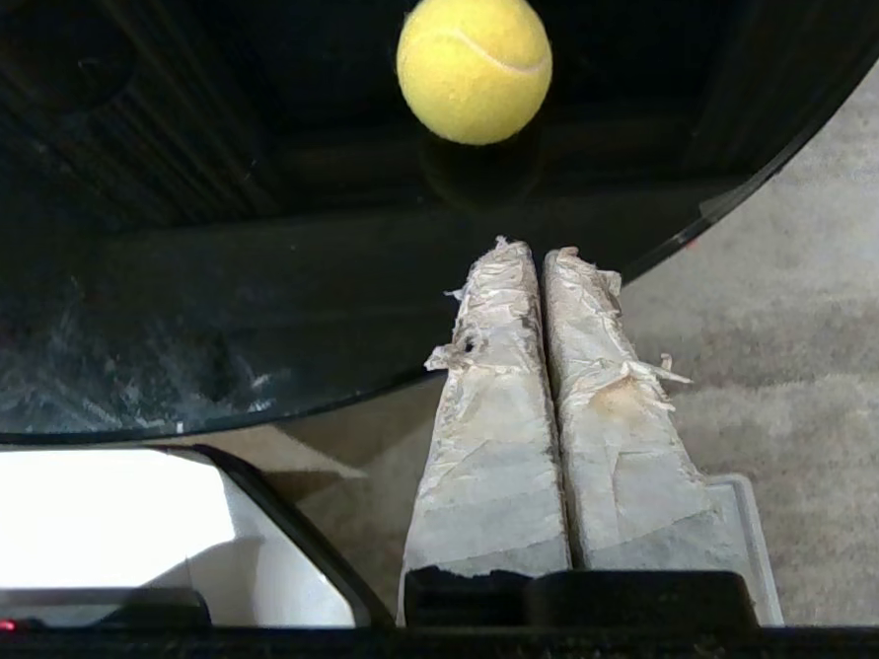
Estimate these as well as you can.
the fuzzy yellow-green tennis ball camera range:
24 cm
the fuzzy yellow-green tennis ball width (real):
6 cm
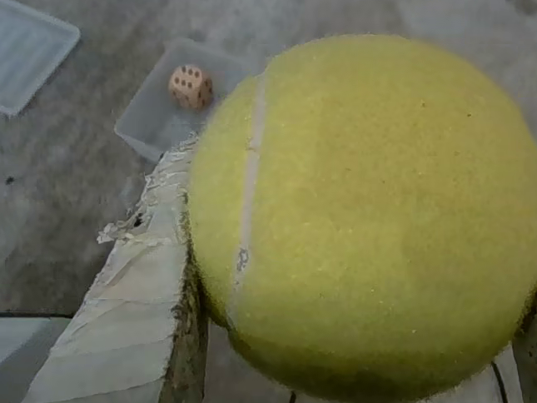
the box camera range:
82 cm
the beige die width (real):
6 cm
